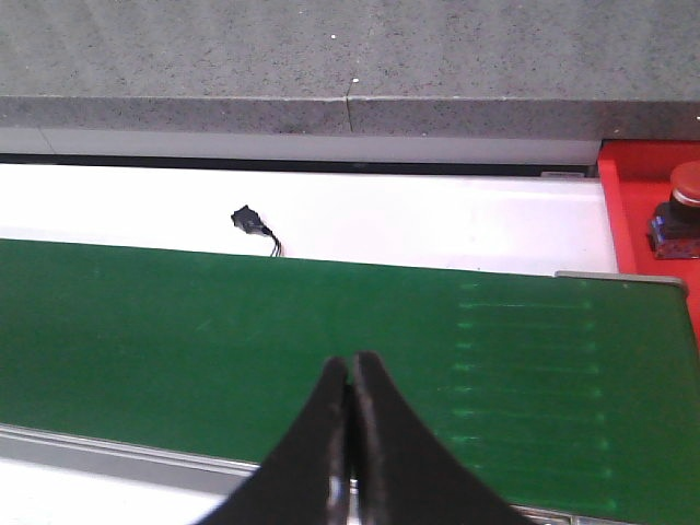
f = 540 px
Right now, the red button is 15 inches from the gripper tips.
